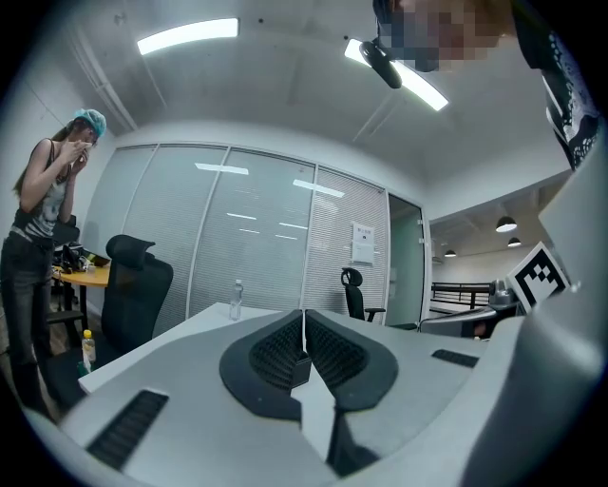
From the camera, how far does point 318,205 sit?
158.7cm

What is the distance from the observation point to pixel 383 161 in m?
2.01

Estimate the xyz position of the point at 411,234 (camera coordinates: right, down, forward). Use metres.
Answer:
(1.904, -0.139, 2.128)

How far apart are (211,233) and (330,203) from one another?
1324 millimetres

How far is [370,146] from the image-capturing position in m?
1.99

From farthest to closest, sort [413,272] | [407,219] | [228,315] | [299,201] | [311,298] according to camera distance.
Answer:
[407,219] → [413,272] → [299,201] → [311,298] → [228,315]

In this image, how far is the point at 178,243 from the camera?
46.05 inches

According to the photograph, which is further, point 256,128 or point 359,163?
point 359,163

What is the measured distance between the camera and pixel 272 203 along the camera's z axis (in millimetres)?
1467

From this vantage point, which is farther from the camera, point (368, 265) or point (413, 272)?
point (413, 272)

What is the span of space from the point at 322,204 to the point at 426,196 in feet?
7.40

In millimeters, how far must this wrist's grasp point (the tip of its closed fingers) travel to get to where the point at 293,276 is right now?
1312

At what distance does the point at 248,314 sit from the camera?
0.86m

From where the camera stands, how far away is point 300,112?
1789 millimetres

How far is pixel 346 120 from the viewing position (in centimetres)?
194.2

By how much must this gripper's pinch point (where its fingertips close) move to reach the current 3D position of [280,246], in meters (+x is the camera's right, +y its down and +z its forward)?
(-0.217, -0.010, 1.301)

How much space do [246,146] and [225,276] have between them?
4.919 feet

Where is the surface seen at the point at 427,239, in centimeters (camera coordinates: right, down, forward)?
(212.5, -5.5, 198.2)

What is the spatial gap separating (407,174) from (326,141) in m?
1.60

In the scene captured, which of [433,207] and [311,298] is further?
[433,207]

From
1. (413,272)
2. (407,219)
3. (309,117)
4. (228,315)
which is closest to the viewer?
(228,315)

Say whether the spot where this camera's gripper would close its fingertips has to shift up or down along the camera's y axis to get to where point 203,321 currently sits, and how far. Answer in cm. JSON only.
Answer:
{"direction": "down", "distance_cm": 35.4}

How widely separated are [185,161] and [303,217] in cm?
159.6

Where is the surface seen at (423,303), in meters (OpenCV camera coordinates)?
(1.938, 0.982, 1.783)

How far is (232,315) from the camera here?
70.9cm

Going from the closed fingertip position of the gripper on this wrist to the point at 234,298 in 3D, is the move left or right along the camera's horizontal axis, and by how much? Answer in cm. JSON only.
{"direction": "left", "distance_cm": 38.7}

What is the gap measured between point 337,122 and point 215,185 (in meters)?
2.11
